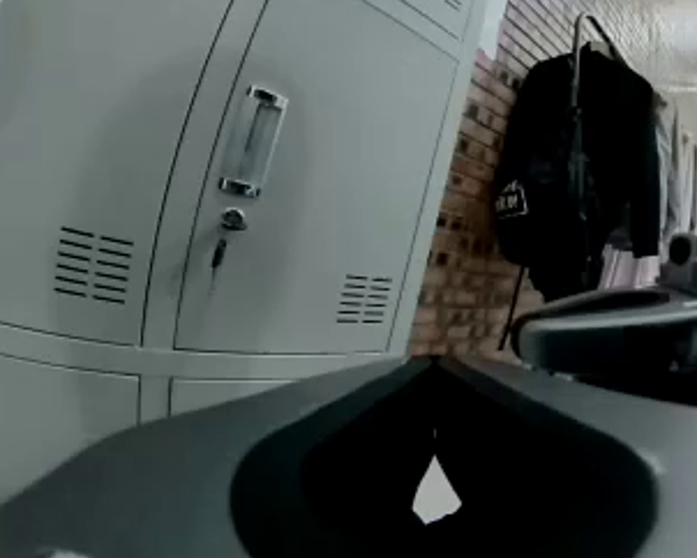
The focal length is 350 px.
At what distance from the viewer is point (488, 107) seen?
983mm

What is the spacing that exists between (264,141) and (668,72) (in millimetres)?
3218

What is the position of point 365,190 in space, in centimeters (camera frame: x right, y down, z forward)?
(1.8, -10.3, 40.1)

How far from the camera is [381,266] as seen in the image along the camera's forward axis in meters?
0.442

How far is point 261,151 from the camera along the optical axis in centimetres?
33.9

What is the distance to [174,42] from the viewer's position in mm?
272

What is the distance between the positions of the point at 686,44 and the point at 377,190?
154.38 inches

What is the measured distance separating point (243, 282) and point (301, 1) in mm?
300

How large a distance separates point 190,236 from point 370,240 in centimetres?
19.8

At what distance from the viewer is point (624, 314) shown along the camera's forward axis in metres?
0.130

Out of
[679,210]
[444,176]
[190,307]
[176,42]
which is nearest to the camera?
[176,42]

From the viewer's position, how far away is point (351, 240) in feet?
1.354

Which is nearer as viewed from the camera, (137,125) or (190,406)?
(137,125)

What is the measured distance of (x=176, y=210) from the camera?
0.323 meters

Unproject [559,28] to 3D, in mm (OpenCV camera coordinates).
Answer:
(855, -1052, 1035)

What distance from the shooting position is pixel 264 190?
35.2 cm

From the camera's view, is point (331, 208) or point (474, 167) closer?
point (331, 208)

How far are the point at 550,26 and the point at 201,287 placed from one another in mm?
1539

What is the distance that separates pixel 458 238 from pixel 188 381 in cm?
89.8

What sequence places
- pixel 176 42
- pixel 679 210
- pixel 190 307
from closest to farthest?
pixel 176 42 → pixel 190 307 → pixel 679 210

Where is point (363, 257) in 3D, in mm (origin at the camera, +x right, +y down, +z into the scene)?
(17, -26, 426)

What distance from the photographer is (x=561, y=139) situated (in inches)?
32.00
